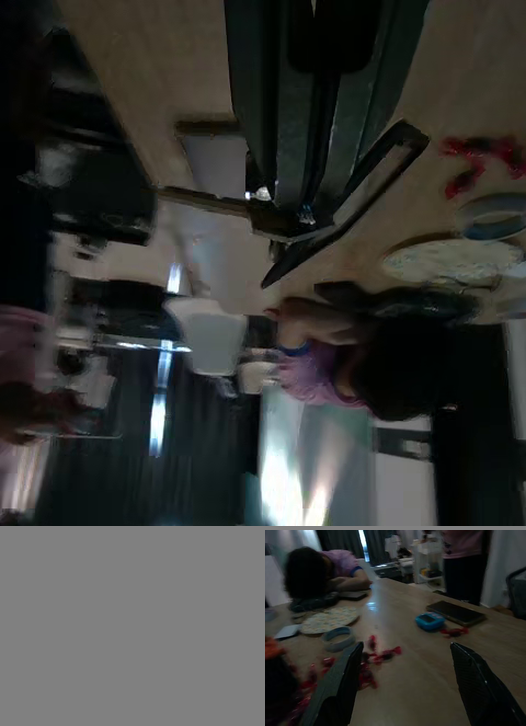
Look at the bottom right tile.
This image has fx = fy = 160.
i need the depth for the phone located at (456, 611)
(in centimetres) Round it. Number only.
43

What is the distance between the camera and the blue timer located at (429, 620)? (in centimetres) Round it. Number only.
39

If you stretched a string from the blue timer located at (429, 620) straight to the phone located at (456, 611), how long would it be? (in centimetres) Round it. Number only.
9

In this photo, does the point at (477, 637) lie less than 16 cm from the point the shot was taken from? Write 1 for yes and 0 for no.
0

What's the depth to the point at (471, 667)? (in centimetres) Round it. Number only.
8

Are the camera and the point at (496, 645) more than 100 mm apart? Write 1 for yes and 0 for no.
1

